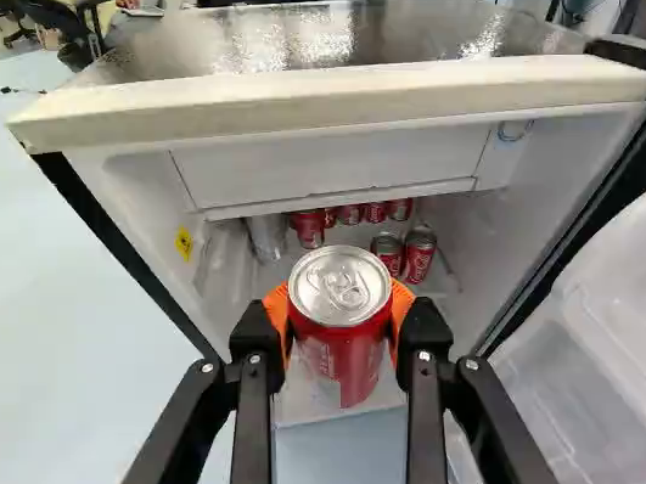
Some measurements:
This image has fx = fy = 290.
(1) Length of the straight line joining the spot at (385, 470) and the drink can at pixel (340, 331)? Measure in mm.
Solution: 727 millimetres
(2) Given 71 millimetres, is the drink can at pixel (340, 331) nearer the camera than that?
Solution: No
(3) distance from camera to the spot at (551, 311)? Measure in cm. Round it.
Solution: 26 centimetres
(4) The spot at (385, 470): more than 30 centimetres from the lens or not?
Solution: Yes
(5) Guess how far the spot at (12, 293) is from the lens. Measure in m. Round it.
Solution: 1.12 metres
